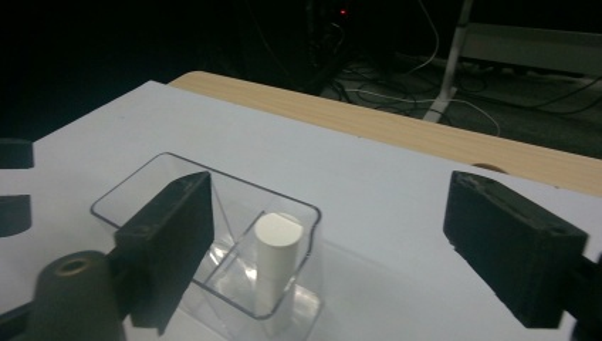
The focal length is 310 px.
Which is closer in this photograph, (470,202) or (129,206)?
(470,202)

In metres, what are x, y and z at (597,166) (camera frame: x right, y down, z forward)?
(0.320, -0.003, 0.331)

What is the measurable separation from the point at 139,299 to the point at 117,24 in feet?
3.874

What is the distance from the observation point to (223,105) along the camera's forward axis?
1.512 feet

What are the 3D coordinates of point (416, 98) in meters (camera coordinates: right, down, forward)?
(0.599, -0.367, 1.588)

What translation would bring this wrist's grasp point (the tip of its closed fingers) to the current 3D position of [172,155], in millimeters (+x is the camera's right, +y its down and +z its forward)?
(-97, -16, 100)

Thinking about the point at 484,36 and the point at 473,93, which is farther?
the point at 473,93

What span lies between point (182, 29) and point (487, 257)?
1.375 meters

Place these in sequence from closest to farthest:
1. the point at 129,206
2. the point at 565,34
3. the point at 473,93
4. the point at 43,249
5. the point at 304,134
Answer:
the point at 129,206 → the point at 43,249 → the point at 304,134 → the point at 565,34 → the point at 473,93

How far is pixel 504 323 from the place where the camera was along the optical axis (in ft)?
0.690

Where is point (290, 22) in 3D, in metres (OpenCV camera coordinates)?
(-0.045, -0.666, 1.385)

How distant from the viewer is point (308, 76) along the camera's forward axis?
1.557 metres

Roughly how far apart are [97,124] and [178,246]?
470mm

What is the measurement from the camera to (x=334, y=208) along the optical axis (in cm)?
29.7

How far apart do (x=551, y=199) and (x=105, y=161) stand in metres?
0.489

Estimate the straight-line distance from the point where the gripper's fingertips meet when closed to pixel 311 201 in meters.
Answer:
0.196

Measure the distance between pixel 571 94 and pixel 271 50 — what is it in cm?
138.0

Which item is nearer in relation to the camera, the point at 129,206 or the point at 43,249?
the point at 129,206

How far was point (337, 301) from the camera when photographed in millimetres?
230

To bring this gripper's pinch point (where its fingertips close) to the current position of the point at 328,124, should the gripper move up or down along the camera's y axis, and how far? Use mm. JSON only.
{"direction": "up", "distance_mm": 71}

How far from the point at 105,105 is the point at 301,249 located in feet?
1.545

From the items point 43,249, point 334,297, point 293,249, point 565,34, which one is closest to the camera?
point 293,249

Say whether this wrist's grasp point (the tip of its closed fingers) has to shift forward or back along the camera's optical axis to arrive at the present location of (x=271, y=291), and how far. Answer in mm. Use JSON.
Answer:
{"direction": "forward", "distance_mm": 75}

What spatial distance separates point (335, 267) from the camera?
251 millimetres

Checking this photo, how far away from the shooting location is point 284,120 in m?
0.418

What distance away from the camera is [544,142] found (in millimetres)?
1276

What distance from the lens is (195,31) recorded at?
127.4 cm
